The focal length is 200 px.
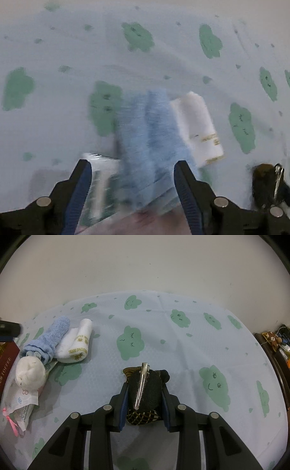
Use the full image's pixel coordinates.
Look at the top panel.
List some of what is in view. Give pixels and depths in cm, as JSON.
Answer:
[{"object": "rolled blue towel", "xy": [154, 137], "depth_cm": 15.9}, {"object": "rolled white towel", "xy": [199, 130], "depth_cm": 20.5}]

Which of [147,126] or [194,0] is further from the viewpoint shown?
[194,0]

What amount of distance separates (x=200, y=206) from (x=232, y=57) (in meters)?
0.284

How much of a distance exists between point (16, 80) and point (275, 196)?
0.358 meters

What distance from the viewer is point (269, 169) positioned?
213mm

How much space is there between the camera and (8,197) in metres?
0.157

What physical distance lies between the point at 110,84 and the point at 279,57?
36.3cm

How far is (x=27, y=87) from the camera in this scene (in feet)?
0.680

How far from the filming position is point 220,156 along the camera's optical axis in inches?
7.83

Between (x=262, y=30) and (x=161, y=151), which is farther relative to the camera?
(x=262, y=30)

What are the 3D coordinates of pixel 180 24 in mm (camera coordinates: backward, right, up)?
(-293, 61, 152)

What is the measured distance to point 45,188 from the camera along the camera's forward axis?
171mm

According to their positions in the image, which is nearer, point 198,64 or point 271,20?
point 198,64

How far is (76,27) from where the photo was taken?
252 millimetres

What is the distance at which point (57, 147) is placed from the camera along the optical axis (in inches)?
7.46

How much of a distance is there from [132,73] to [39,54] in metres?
0.128

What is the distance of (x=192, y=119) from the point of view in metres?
0.209

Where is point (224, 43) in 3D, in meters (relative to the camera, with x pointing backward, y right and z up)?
(-0.300, 0.137, 0.124)
